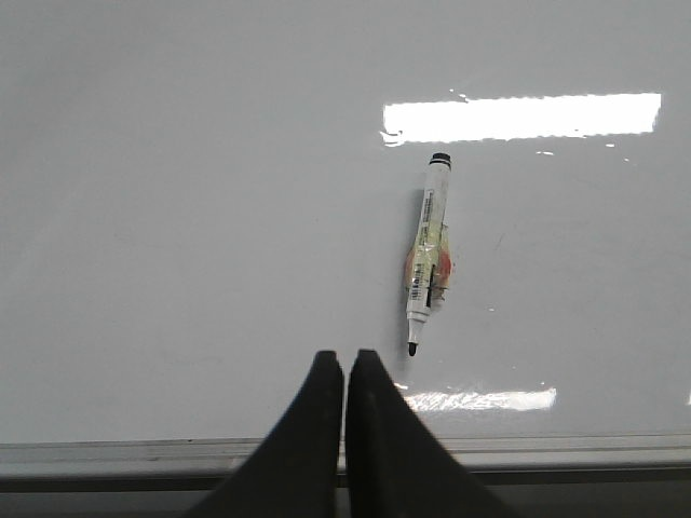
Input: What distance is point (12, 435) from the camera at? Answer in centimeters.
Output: around 31.8 cm
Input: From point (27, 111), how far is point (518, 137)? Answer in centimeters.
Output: around 36.5 cm
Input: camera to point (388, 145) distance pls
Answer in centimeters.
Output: around 39.5 cm
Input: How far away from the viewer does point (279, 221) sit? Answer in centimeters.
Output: around 37.1 cm
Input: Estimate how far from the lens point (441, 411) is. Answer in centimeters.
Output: around 33.0 cm
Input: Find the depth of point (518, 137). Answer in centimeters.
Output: around 40.0 cm
